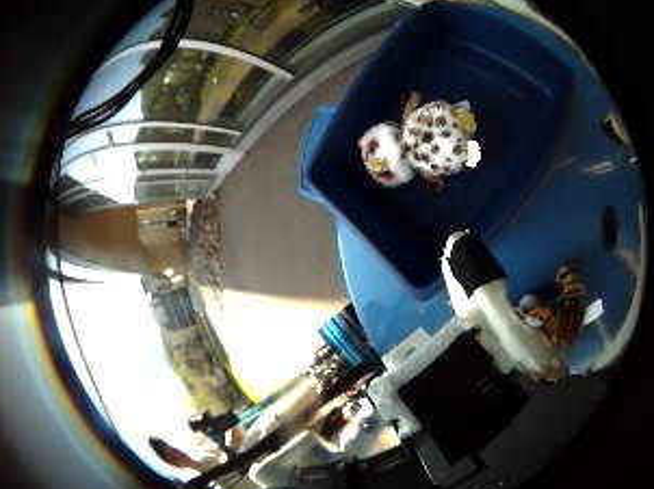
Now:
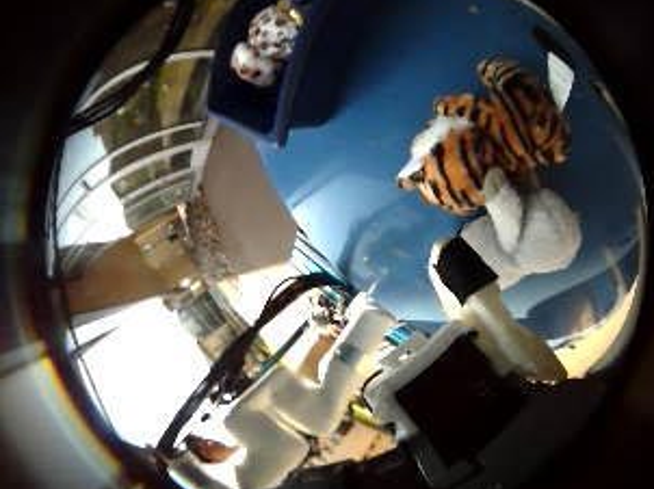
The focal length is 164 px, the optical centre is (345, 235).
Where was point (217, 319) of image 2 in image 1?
[187, 318]
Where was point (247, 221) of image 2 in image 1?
[254, 244]
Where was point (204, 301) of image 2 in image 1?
[180, 297]
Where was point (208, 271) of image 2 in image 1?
[195, 271]
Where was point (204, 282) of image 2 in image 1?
[187, 278]
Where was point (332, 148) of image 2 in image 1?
hidden
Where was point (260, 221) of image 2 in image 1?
[268, 250]
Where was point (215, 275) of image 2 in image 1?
[200, 277]
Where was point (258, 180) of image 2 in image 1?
[280, 211]
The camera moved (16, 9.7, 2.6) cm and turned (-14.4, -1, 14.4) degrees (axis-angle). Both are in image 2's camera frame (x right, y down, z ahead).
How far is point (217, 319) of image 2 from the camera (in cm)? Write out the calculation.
Match in image 1: (187, 318)
Lens distortion: too large to triangulate
Depth ≈ 484.8 cm
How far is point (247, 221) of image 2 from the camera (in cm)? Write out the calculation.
Match in image 1: (254, 244)
Lens distortion: too large to triangulate
Depth ≈ 212.2 cm
